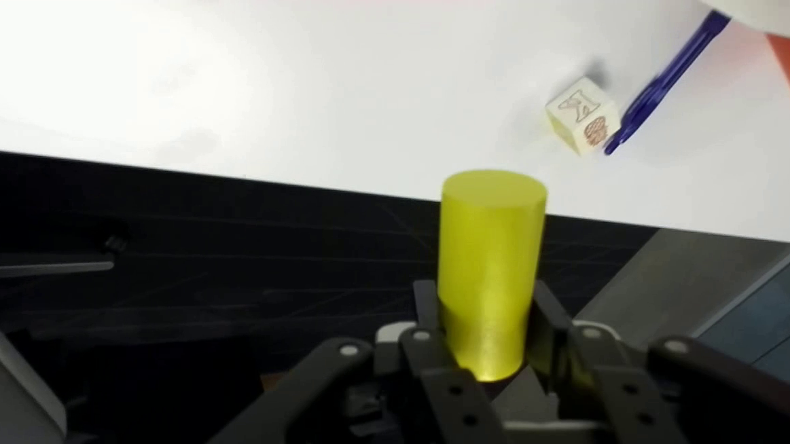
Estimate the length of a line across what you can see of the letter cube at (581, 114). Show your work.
Real span ~ 4.4 cm
Edges: (560, 93), (607, 140)
Apparent span = sqrt((607 - 560)**2 + (140 - 93)**2) = 66 px
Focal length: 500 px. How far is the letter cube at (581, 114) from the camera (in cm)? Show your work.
Depth = focal length * real span / apparent span = 500 * 4.4 / 66 = 33.3 cm
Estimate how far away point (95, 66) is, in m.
0.202
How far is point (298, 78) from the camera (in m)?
0.244
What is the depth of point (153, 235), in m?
1.297
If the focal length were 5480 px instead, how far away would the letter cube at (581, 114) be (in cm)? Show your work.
Depth = focal length * real span / apparent span = 5480 * 4.4 / 66 = 365.3 cm
